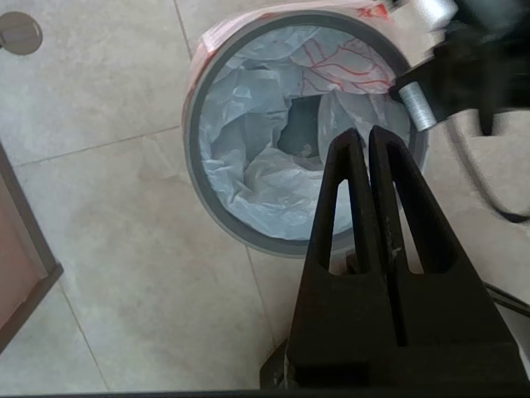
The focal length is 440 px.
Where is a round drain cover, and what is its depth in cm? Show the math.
Pixel: (18, 33)
Edges: (18, 11), (18, 55)
Apparent span = 55 - 11 = 44 px
Physical span ≈ 6.1 cm
Distance from the camera = focal length × physical span / apparent span = 440 × 6.1 / 44 = 61.0 cm
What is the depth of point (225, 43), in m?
0.416
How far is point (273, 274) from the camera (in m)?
0.787
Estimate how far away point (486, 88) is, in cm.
27.7
